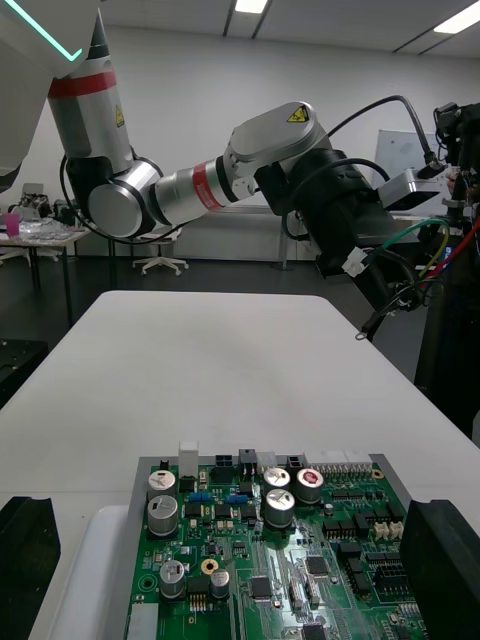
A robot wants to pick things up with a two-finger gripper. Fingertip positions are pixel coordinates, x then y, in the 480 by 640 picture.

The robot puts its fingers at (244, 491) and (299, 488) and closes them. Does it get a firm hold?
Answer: No

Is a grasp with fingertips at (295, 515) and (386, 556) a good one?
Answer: No

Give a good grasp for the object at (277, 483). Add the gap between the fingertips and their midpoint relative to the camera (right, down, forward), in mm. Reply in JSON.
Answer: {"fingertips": [[256, 476], [294, 532]], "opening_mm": 50, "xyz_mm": [26, 118, 256]}

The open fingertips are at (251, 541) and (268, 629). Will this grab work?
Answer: No

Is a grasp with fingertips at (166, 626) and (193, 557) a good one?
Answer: Yes

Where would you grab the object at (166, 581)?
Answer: [[141, 587], [246, 583]]

